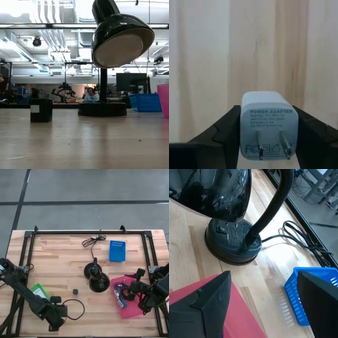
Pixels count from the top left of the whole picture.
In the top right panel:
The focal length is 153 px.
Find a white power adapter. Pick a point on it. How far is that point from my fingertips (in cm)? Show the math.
Where the fingertips would meet: pixel (265, 112), depth ≈ 11.0 cm
White power adapter: pixel (264, 126), depth ≈ 8.0 cm
Ahead = object depth - fingertip depth = 8.0 - 11.0 = -3.0 cm
Right of the fingertips ≈ -0.4 cm
Down from the fingertips ≈ 0.2 cm
Distance = √(ahead² + right² + down²) = √((-3.0)² + (-0.4)² + 0.2²) = 3.0 cm
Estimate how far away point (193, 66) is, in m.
0.138
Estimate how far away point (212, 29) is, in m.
0.137
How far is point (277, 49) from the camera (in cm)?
14.6
